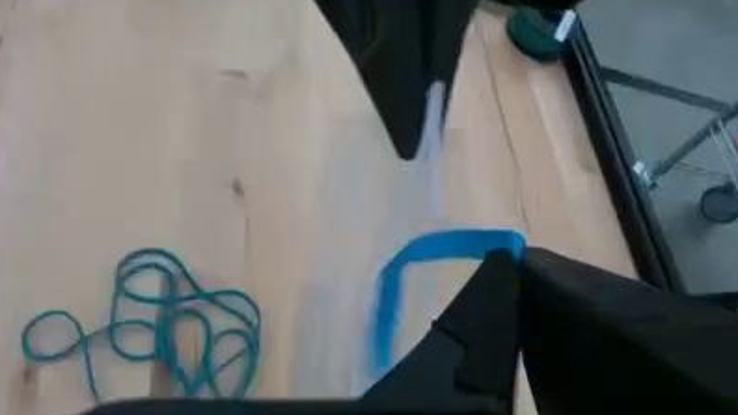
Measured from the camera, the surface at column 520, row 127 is 20.4 in away.
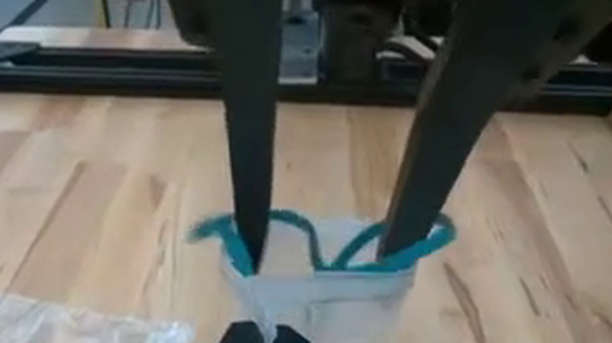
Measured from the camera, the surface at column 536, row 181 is 21.6 in away.
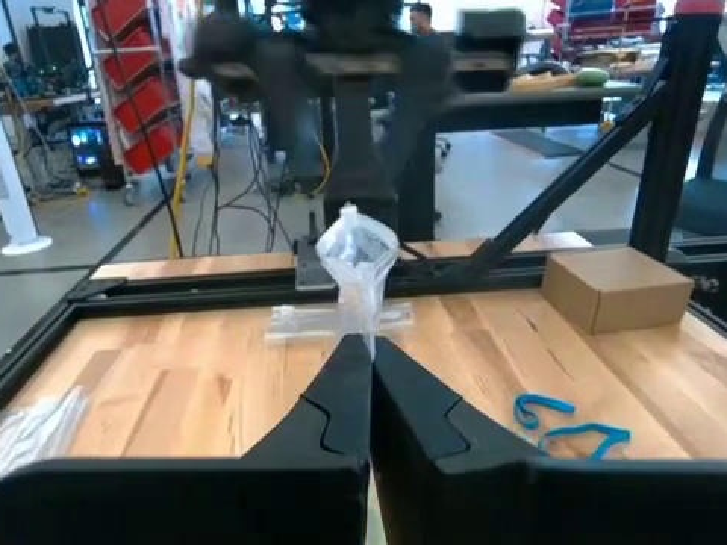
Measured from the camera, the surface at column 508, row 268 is 25.8 in away.
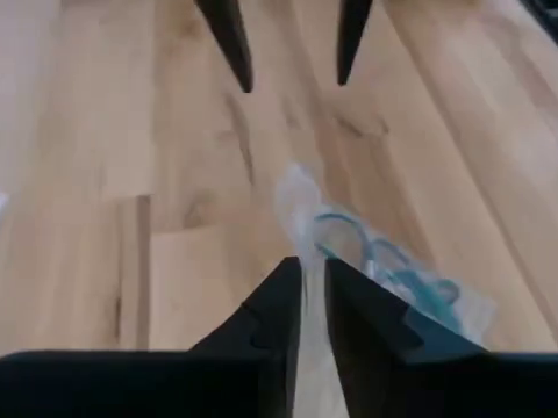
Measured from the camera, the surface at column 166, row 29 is 13.8 in away.
